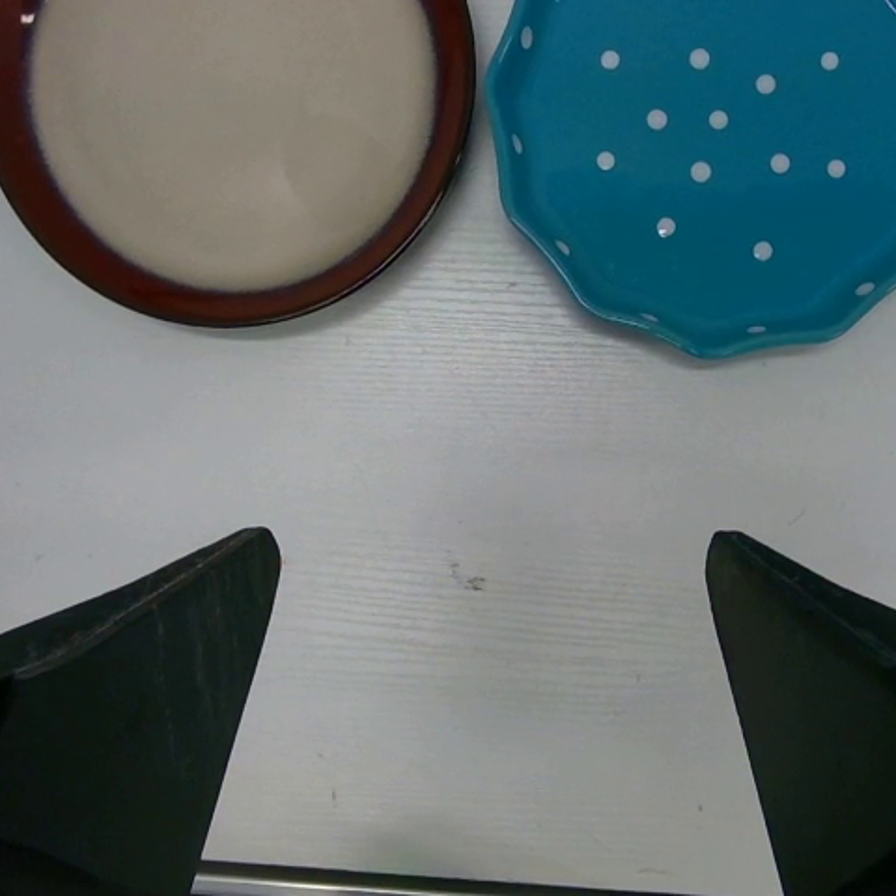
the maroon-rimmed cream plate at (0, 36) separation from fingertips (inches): 12.2
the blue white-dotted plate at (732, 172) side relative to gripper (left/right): right
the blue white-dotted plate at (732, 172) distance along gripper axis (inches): 7.9
